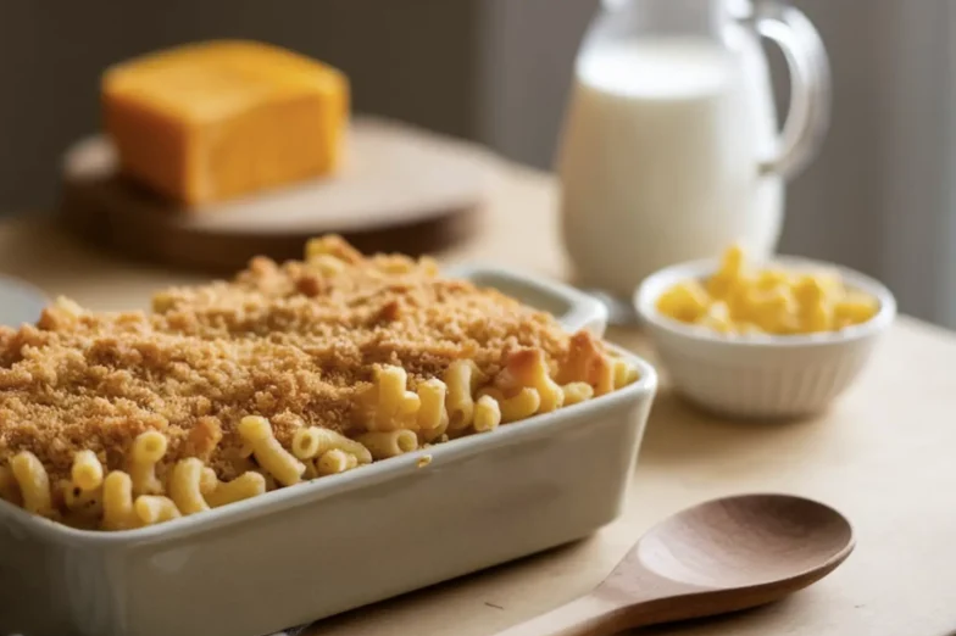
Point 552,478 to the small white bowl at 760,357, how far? 0.158 m
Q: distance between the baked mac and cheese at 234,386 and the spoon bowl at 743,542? 0.198 m
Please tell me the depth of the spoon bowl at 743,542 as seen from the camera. 0.894 m
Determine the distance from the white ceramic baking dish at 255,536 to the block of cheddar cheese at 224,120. 0.478 m
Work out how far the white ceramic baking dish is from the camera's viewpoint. 0.815 m
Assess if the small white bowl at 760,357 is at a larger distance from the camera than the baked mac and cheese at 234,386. yes
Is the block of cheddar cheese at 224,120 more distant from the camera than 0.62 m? yes
